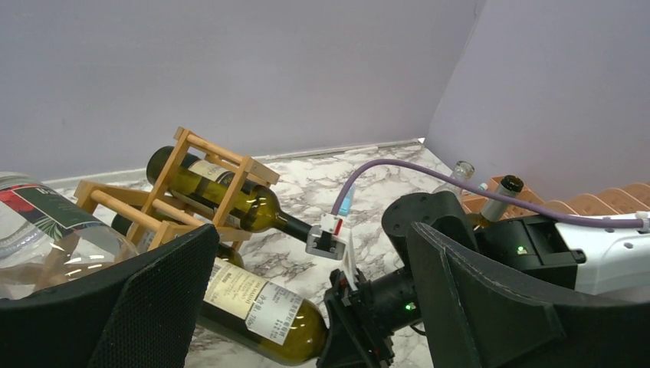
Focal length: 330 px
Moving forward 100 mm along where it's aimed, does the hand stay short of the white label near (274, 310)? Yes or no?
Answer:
No
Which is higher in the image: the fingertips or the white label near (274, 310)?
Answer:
The fingertips
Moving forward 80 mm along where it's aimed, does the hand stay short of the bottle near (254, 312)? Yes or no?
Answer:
No
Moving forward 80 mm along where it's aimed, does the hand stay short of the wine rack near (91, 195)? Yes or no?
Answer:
Yes
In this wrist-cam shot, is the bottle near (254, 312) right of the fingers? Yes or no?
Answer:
No
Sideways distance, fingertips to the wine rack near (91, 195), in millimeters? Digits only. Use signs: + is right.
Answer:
-254
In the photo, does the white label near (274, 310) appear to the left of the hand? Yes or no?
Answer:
Yes
